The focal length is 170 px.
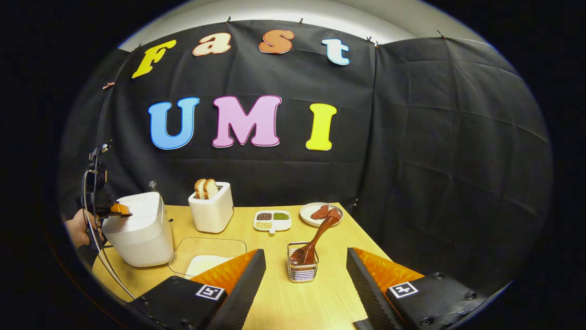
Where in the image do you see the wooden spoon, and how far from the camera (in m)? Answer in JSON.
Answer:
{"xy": [317, 238], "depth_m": 0.383}

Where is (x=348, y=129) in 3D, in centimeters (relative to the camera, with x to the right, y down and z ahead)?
(34.2, -25.6, 98.5)

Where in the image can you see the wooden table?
(294,308)

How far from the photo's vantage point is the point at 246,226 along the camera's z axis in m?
0.630

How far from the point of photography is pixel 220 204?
22.98 inches

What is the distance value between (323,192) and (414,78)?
3.404 feet

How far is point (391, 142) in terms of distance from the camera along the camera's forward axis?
87.2 centimetres

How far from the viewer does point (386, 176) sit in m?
0.900

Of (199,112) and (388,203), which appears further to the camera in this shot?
(388,203)

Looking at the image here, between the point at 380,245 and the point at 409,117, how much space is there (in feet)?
3.065

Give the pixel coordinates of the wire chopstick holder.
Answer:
[302,271]

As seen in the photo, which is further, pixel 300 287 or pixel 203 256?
pixel 203 256

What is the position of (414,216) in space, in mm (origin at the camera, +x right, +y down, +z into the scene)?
(663, 308, 691)

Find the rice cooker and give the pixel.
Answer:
(140, 230)

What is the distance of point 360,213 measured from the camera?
1061 millimetres

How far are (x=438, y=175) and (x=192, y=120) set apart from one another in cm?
128.4

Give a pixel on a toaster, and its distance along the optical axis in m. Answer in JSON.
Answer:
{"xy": [211, 209], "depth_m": 0.531}

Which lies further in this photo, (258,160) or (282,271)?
(258,160)

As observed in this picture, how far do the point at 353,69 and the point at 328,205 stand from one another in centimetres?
100.6

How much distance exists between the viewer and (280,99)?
0.840m

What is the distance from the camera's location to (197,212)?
0.522 metres

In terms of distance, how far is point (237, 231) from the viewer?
590 mm
